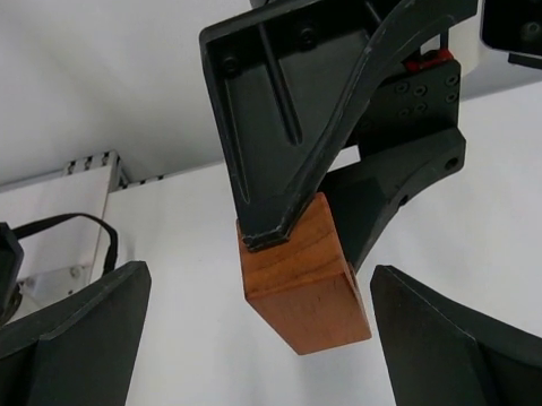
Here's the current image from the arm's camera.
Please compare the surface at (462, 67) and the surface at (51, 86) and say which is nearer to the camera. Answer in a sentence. Depth-wise, of the surface at (462, 67) and the surface at (51, 86), the nearer is the surface at (462, 67).
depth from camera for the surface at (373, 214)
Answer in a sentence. Relative to the camera, the surface at (373, 214) sits at a depth of 19.9 cm.
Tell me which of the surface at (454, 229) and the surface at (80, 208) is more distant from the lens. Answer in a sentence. Of the two, the surface at (454, 229) and the surface at (80, 208), the farther is the surface at (80, 208).
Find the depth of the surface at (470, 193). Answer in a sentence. Seen from the camera, the surface at (470, 193) lies at a depth of 50.2 cm.
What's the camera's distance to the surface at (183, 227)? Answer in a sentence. The estimated depth of the surface at (183, 227) from the camera is 56.6 cm.
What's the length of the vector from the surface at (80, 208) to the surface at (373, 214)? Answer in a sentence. A string stretched from the surface at (80, 208) to the surface at (373, 214) would measure 53.4 cm.
